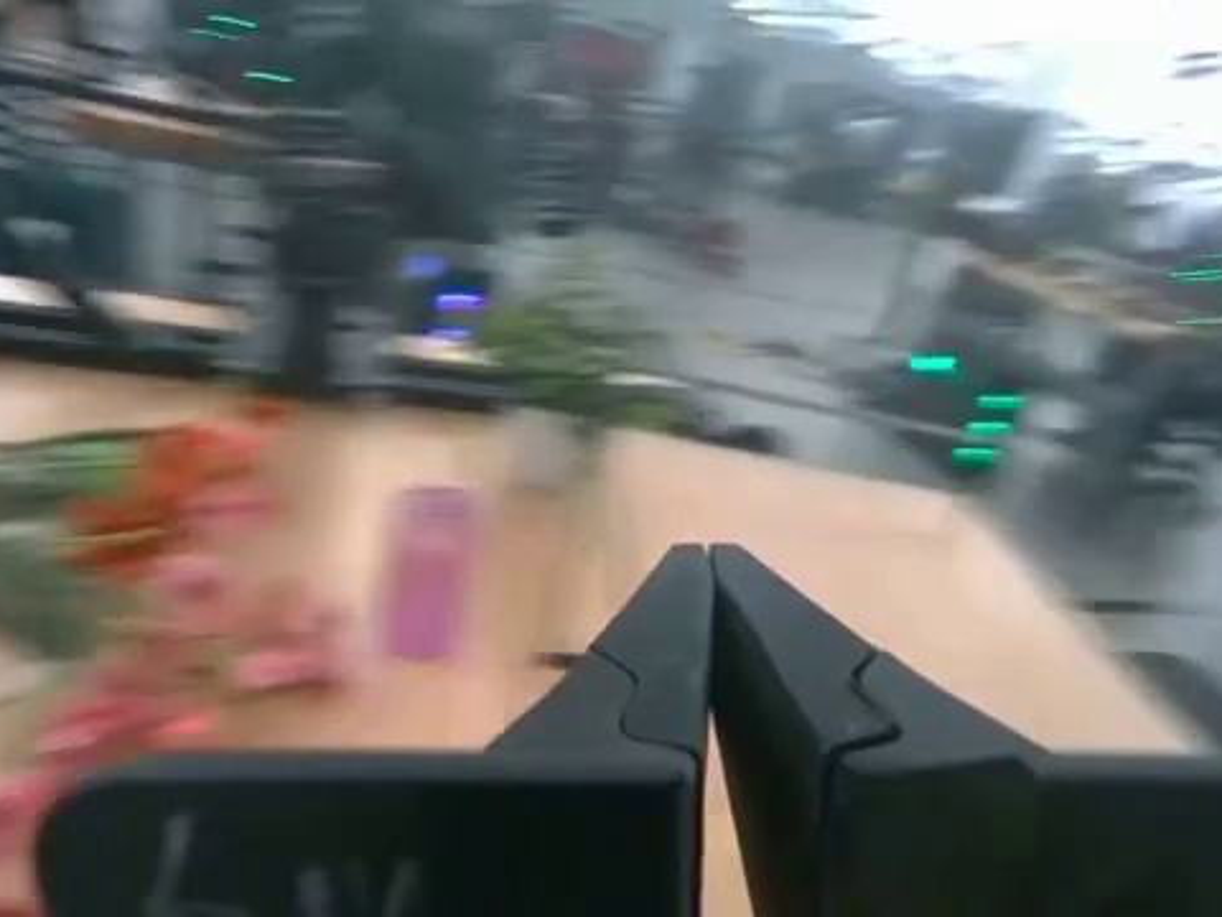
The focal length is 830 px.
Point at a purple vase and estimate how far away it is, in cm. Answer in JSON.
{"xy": [431, 538], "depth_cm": 42.4}
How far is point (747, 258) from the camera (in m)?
3.869
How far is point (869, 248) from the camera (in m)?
3.676
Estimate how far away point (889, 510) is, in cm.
38.5
